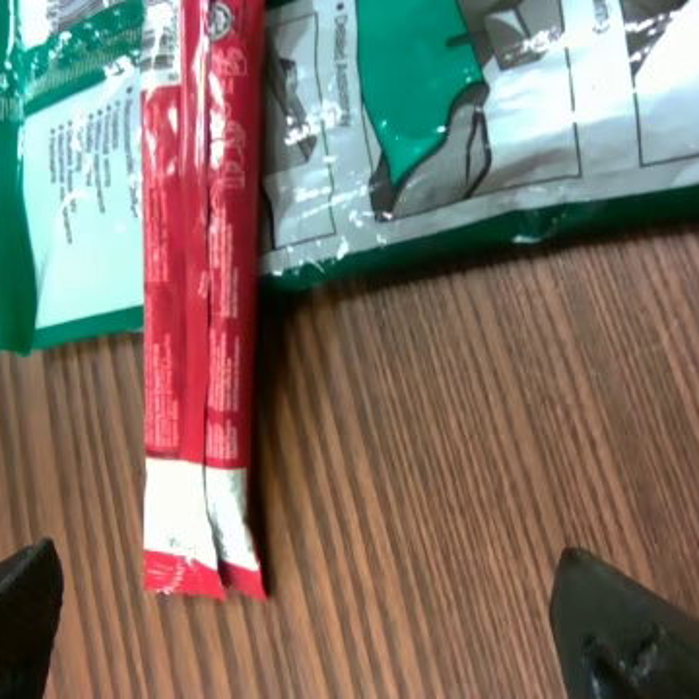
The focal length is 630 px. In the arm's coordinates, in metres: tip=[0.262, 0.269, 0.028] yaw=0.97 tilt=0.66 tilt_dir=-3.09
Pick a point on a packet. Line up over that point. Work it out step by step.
Packet: pixel (202, 35)
Where the gripper would land: (391, 527)
Offset right in the picture ≈ -0.034 m
Offset up in the picture ≈ 0.104 m
Picture right, in the arm's axes = (cos(yaw), sin(yaw)) = (cos(0.97), sin(0.97)) = (0.565, 0.825)
Picture up, in the arm's axes = (-sin(yaw), cos(yaw)) = (-0.825, 0.565)
Move = offset right × picture right + offset up × picture up = -0.034 × (0.565, 0.825) + 0.104 × (-0.825, 0.565) = (-0.105, 0.031) m
Goal = tip + move = (0.262, 0.269) + (-0.105, 0.031) = (0.157, 0.300) m
Distance to move = √((-0.105)² + 0.031²) = 0.109 m
Already lined up (within 0.02 m)? 0.109 ≥ 0.02, so no
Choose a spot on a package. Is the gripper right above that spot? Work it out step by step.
Package: pixel (488, 123)
Where the gripper would land: (391, 527)
Offset right in the picture ≈ 0.024 m
Offset up in the picture ≈ 0.077 m
Picture right, in the arm's axes = (cos(yaw), sin(yaw)) = (cos(0.97), sin(0.97)) = (0.565, 0.825)
Picture up, in the arm's axes = (-sin(yaw), cos(yaw)) = (-0.825, 0.565)
Move = offset right × picture right + offset up × picture up = 0.024 × (0.565, 0.825) + 0.077 × (-0.825, 0.565) = (-0.050, 0.063) m
Goal = tip + move = (0.262, 0.269) + (-0.050, 0.063) = (0.212, 0.332) m
Distance to move = √((-0.050)² + 0.063²) = 0.080 m
Lined up (within 0.02 m)? 0.080 ≥ 0.02, so no
